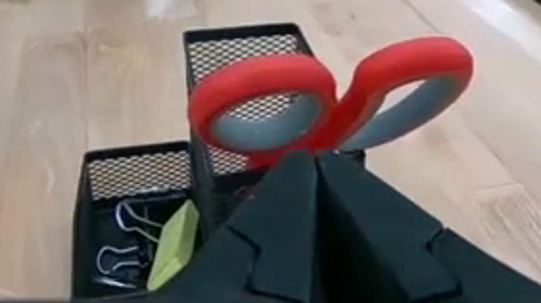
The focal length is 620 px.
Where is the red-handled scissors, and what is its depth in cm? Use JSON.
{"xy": [344, 123], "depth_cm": 17.0}
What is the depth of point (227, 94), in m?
0.15
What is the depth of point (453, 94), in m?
0.16
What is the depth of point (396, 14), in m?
0.53
